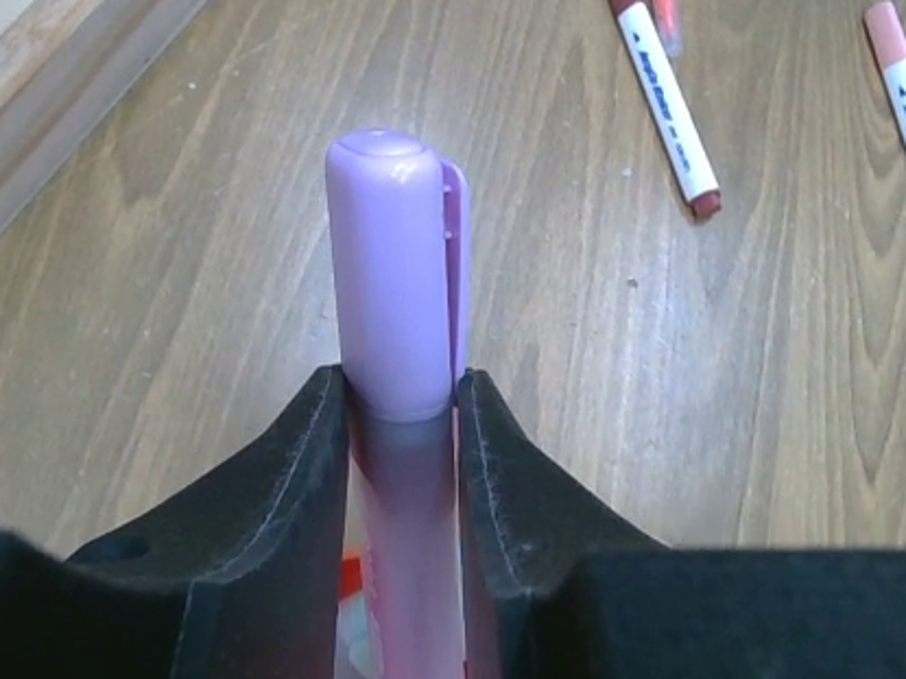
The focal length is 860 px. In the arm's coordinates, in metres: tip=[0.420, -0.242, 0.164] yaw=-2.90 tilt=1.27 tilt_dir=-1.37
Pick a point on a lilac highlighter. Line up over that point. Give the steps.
Lilac highlighter: pixel (394, 298)
Spot straight below the gripper: (405, 391)
Offset right in the image: about -0.004 m
Offset up in the image: about 0.006 m
Image right, in the arm's axes = (cos(yaw), sin(yaw)) = (cos(-2.90), sin(-2.90)) = (-0.971, -0.239)
Image up, in the arm's axes = (-sin(yaw), cos(yaw)) = (0.239, -0.971)
Move = offset right * image right + offset up * image up = -0.004 * (-0.971, -0.239) + 0.006 * (0.239, -0.971) = (0.005, -0.005) m
Goal = tip + move = (0.420, -0.242) + (0.005, -0.005) = (0.425, -0.247) m
Length of the move = sqrt(0.005^2 + (-0.005)^2) = 0.007 m
Lined up already (within 0.02 m)? 0.007 < 0.02, so yes
